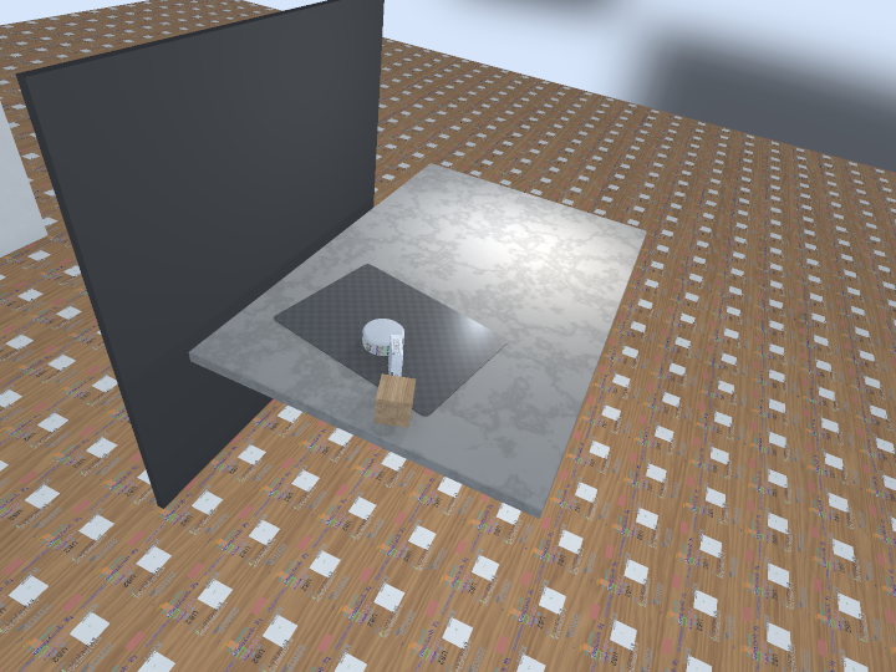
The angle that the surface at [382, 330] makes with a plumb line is 90 degrees.
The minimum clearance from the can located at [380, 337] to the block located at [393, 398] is 11.2 cm.
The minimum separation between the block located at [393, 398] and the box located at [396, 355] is 3.5 cm.
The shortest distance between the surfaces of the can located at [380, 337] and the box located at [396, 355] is 2.4 cm.
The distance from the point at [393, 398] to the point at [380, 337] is 19.5 cm.
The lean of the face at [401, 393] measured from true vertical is 90 degrees.
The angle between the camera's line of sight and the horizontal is 40 degrees.
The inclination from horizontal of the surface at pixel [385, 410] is 90 degrees.
